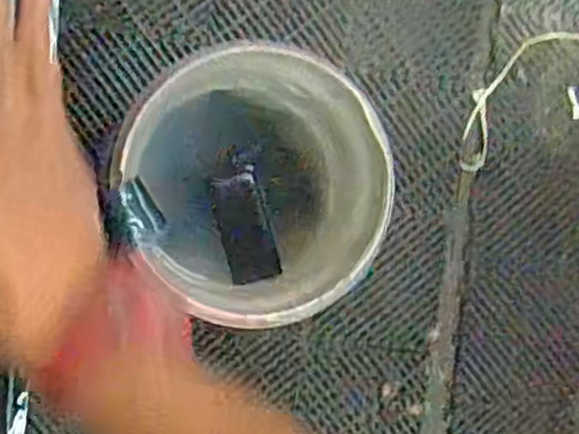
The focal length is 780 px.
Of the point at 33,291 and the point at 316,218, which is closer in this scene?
the point at 33,291

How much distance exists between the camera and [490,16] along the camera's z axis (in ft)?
3.842

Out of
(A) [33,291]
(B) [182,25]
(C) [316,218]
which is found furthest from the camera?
(B) [182,25]

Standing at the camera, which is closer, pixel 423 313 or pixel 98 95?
pixel 98 95

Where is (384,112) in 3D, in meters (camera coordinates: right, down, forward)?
(0.137, -0.151, 1.134)

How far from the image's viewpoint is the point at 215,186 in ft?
3.358

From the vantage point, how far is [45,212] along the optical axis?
14.29 inches

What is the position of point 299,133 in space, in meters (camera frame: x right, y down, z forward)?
(0.012, -0.106, 0.994)

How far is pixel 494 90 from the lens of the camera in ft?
3.871

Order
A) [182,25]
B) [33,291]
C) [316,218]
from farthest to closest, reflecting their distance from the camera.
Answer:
1. [182,25]
2. [316,218]
3. [33,291]

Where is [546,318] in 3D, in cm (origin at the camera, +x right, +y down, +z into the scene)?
(39.0, 15.5, 120.3)

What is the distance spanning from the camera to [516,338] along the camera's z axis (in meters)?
1.194

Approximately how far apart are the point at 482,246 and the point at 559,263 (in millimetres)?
121

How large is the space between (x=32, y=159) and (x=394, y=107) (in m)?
0.831

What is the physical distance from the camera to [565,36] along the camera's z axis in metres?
1.197

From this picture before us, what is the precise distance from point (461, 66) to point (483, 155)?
137mm

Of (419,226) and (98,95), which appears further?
(419,226)

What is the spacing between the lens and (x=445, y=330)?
46.58 inches

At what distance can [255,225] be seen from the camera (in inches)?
39.93

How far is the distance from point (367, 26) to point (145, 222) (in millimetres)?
505

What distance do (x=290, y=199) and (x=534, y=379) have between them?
0.500 m

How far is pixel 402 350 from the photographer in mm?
1178

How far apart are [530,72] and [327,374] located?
544 millimetres
